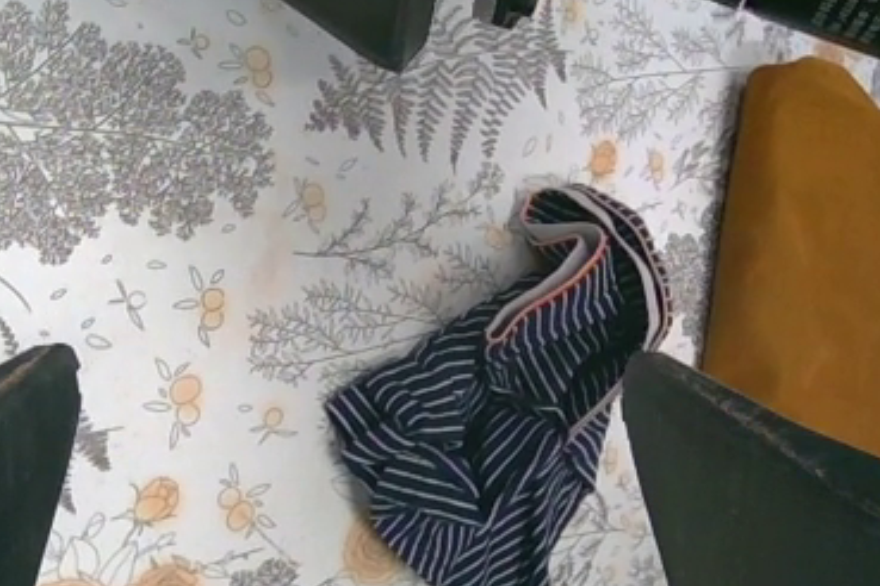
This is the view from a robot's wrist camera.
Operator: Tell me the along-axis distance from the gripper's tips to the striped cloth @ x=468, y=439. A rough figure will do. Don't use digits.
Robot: Thirteen centimetres
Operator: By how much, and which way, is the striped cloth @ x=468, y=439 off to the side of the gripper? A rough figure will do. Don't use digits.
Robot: Right by five centimetres
